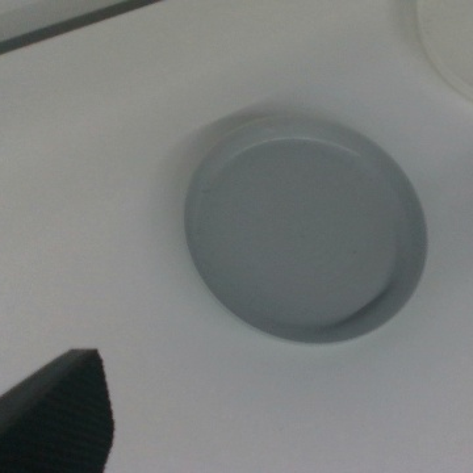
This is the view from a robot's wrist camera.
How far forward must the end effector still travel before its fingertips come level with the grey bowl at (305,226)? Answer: 32.4cm.
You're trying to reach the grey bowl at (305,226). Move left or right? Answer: Left.
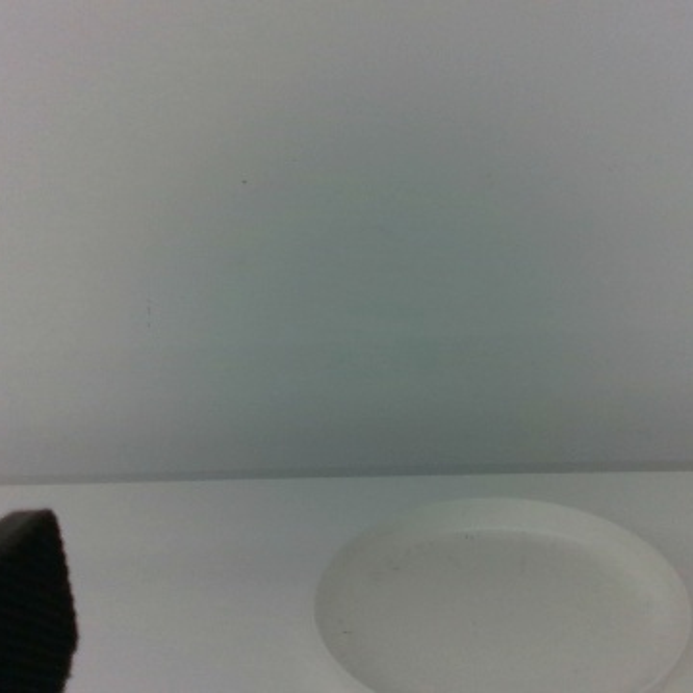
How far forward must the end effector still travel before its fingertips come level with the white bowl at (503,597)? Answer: 30.3cm.
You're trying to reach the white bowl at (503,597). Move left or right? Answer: Right.
